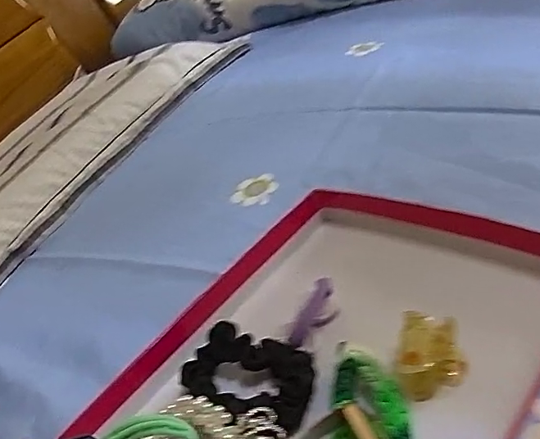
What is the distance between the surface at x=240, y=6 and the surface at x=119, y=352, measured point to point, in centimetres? 72 centimeters
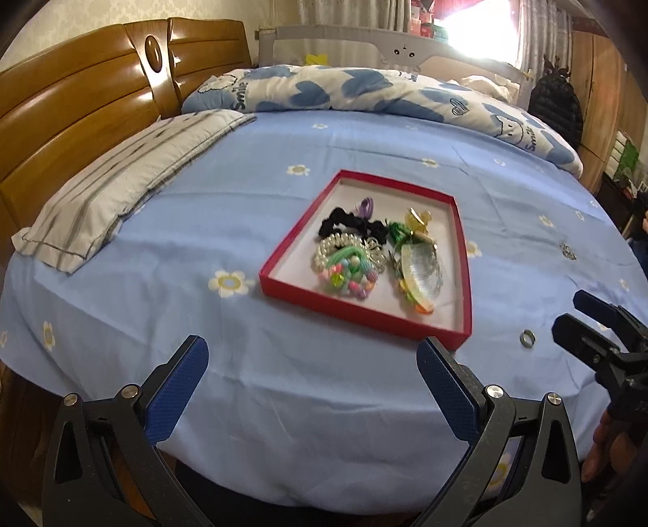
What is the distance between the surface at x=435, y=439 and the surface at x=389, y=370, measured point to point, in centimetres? 8 centimeters
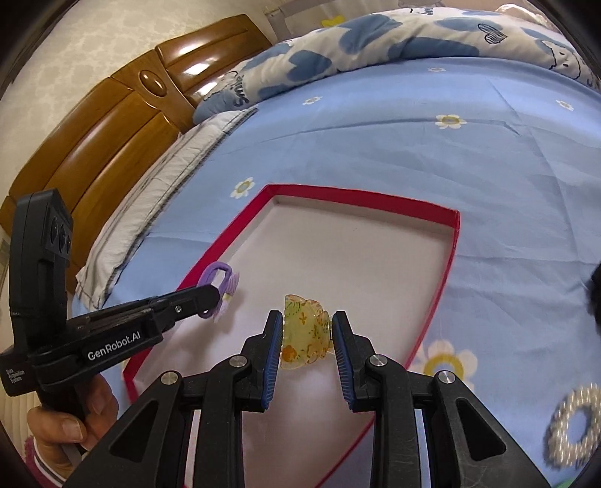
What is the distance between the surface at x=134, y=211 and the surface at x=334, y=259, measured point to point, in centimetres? 52 centimeters
